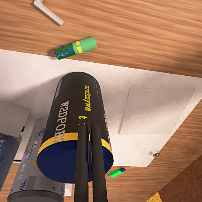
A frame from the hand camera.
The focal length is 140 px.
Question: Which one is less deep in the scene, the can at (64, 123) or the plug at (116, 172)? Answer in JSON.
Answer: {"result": "can"}

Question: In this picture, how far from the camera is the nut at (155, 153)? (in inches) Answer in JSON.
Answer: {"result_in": 13.0}

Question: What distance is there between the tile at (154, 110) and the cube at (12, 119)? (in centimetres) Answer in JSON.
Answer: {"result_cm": 22.9}

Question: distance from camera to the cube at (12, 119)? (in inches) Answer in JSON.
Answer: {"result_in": 7.5}

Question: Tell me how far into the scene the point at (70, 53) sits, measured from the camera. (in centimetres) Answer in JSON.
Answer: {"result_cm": 16.3}

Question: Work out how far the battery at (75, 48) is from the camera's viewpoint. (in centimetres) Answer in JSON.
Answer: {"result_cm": 16.0}

